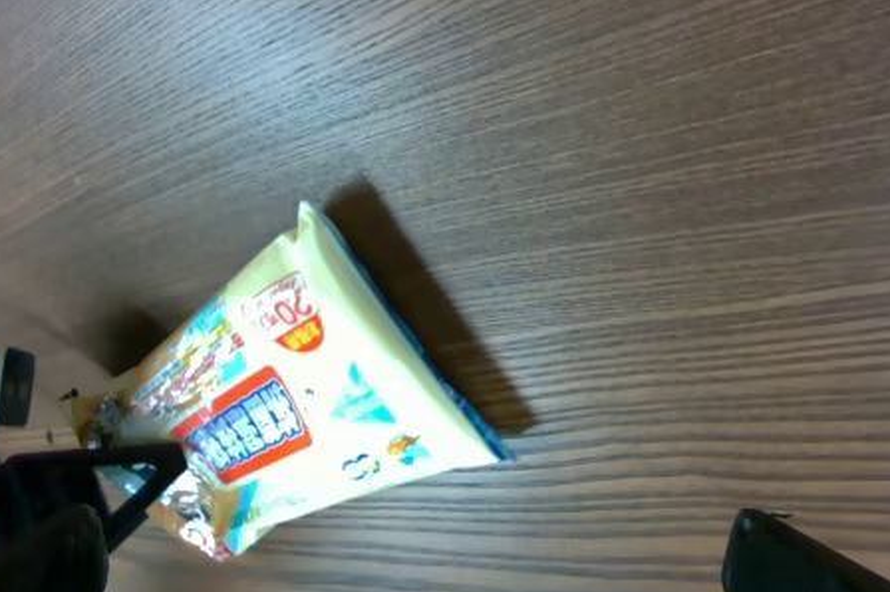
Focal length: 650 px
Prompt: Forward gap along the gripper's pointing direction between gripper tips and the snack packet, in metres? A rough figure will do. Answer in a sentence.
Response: In the gripper's forward direction, the gap from the tips to the snack packet measures 0.18 m.

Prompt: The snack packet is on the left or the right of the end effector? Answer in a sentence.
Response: To line up with the snack packet, the gripper must shift left.

